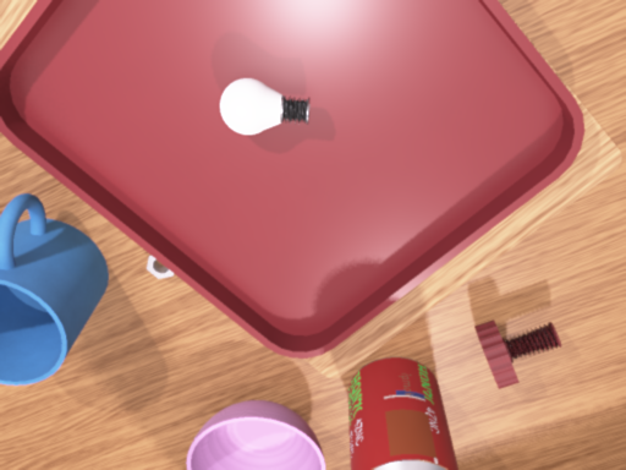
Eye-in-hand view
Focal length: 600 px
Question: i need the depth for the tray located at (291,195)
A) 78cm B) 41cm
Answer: B) 41cm

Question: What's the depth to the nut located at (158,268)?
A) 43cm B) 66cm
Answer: A) 43cm

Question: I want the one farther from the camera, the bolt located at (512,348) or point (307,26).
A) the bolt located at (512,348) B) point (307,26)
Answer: A) the bolt located at (512,348)

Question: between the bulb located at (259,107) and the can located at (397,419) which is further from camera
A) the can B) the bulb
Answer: A) the can

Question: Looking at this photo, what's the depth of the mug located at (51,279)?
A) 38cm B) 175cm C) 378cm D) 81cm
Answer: A) 38cm

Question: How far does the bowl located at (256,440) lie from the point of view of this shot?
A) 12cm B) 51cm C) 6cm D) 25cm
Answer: B) 51cm

